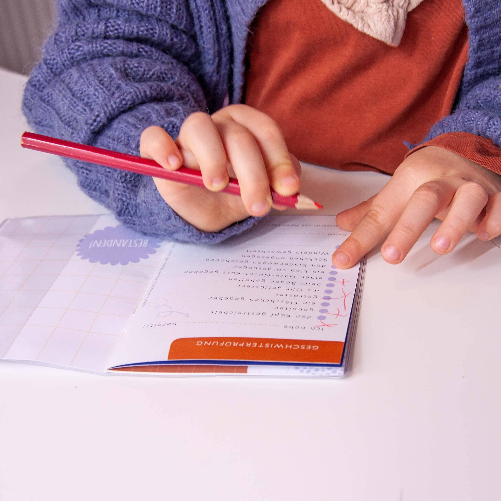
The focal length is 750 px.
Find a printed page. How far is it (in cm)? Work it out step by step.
Position in the image: (248, 299)
Opposite edges: (126, 329), (358, 271)
Apparent size = sqrt((358 - 126)^2 + (329 - 271)^2) = 239 px
Actual size ≈ 13.5 cm
Distance = focal length * actual size / apparent size = 750 * 13.5 / 239 = 42.4 cm
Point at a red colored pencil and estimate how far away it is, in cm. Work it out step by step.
Position in the image: (143, 167)
Opposite edges: (21, 137), (321, 207)
Apparent size = sqrt((321 - 21)^2 + (207 - 137)^2) = 308 px
Actual size ≈ 17.0 cm
Distance = focal length * actual size / apparent size = 750 * 17.0 / 308 = 41.4 cm
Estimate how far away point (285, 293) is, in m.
0.423
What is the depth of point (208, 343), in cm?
39.2
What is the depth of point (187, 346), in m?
0.392
